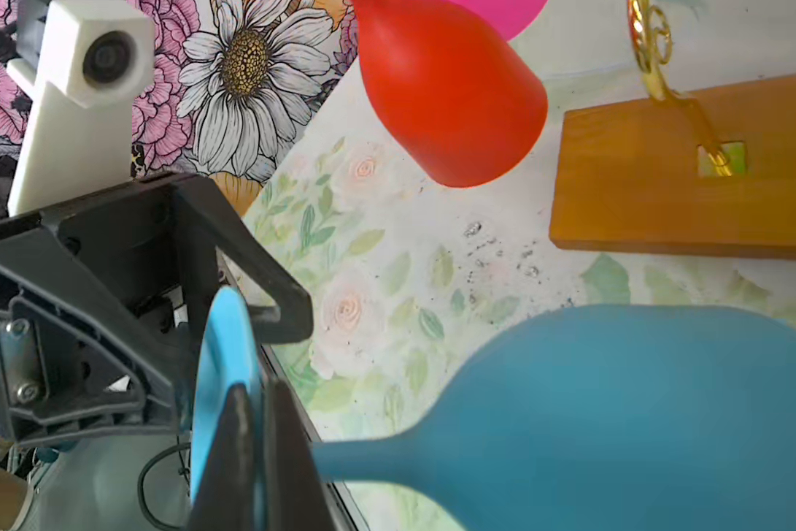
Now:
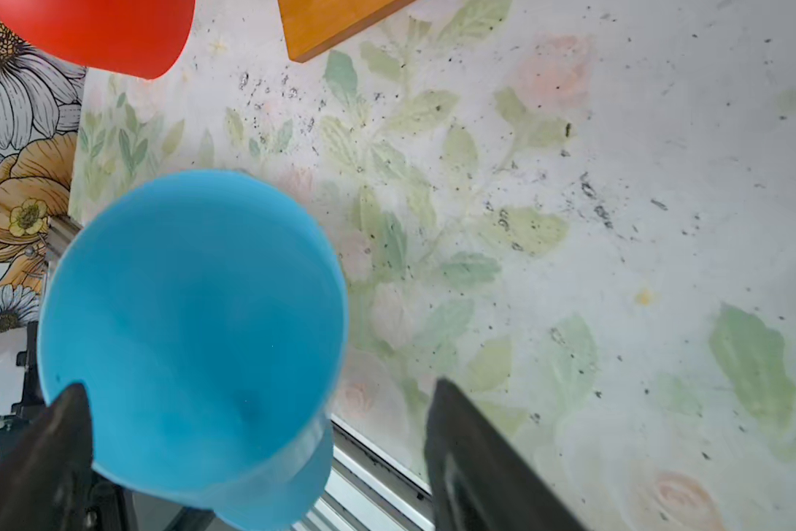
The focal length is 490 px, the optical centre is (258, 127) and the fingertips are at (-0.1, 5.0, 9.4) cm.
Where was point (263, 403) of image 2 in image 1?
out of view
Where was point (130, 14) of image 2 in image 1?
[474, 124]
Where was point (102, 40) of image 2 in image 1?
[441, 133]
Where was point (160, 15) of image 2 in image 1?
[498, 138]
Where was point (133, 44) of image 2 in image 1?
[461, 151]
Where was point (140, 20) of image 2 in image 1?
[479, 133]
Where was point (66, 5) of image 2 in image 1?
[432, 88]
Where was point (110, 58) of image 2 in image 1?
[434, 152]
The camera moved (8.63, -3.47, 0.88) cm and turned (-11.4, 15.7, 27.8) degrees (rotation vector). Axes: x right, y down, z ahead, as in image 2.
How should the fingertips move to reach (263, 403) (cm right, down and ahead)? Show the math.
Match in image 1: out of view, so can't triangulate
Estimated depth ≈ 13.2 cm
Right of the camera ≈ 0.2 cm
Down from the camera ≈ 6.9 cm
Offset = (right, down, depth) − fingertips = (0.2, 6.9, 13.2) − (-0.1, 5.0, 9.4) = (0.3, 1.9, 3.8) cm
Between the fingers? no
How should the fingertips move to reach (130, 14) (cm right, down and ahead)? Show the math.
Match in image 1: (474, 124)
Lens distortion: small
Corrected for the turn = (474, 124) rotated by (11.4, -15.7, -27.8) degrees = (289, -35)
Shift in x = 289 − 130 = 159 px
Pixels from centre = 289 − 258 = 31 px
Depth = (focal length × move right − pixels from centre × move ahead) ÷ shift = (490 × 8.63 − 31 × 0.88) ÷ 159 = (4228.7 − 27.28) ÷ 159 = 4201.42 ÷ 159 = 26.4 cm
Right of the camera ≈ -6.9 cm
Down from the camera ≈ -5.7 cm
Offset = (right, down, depth) − fingertips = (-6.9, -5.7, 26.4) − (-0.1, 5.0, 9.4) = (-6.8, -10.7, 17.0) cm
Between the fingers? no
